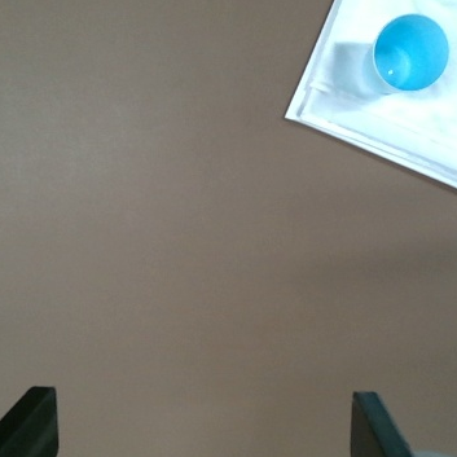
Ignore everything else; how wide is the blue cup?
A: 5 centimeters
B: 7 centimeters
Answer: B: 7 centimeters
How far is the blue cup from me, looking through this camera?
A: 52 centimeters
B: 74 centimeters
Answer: A: 52 centimeters
